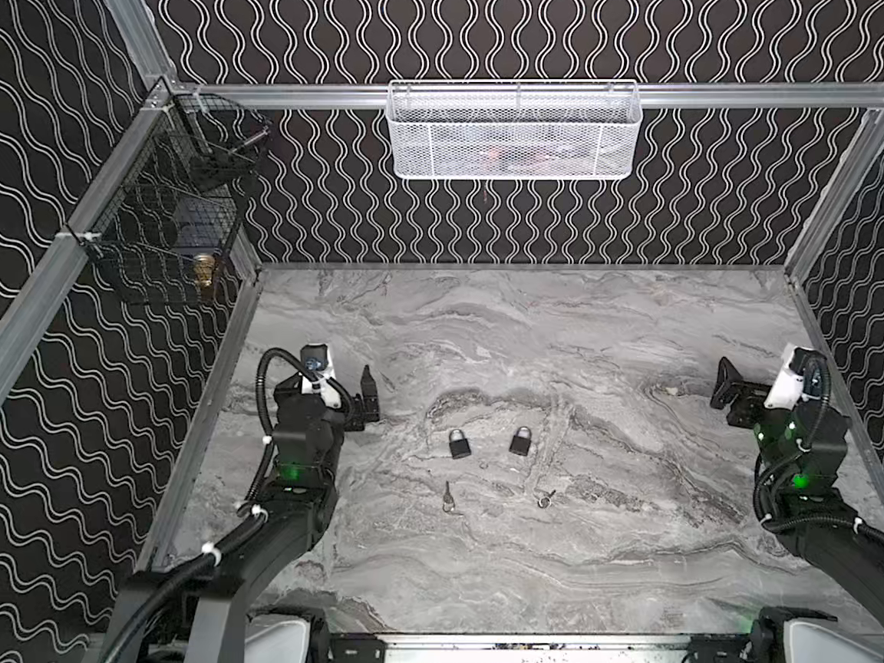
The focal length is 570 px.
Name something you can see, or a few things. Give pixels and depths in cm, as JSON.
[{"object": "brass object in basket", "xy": [204, 263], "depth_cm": 82.0}, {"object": "black wire basket", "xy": [173, 218], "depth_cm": 92.0}]
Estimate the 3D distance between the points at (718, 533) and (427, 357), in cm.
57.4
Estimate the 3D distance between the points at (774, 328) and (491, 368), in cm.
56.6
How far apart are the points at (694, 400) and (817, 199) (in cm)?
48.4
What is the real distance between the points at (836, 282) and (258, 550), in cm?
111.0
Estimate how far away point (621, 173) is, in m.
0.929
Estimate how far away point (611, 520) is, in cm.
89.4
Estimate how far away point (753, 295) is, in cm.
118.5
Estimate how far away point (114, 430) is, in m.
0.817
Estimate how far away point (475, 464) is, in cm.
94.8
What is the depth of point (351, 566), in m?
0.848
